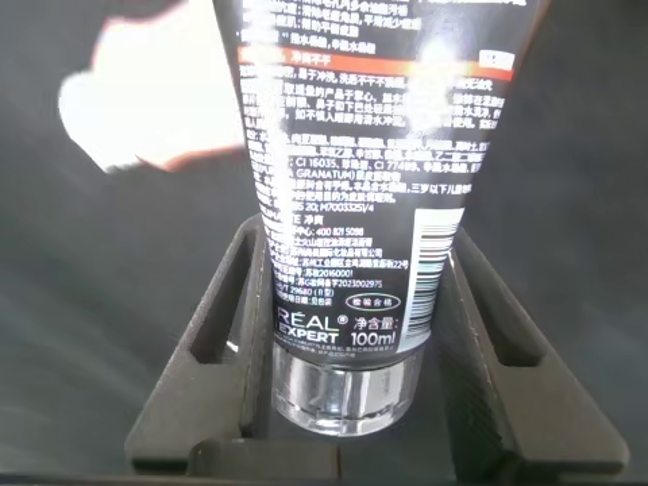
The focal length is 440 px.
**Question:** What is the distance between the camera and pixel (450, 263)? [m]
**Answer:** 0.106m.

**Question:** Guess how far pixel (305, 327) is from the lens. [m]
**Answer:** Roughly 0.108m from the viewpoint.

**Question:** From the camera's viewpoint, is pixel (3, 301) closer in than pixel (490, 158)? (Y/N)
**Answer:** N

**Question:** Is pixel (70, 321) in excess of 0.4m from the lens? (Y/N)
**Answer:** N

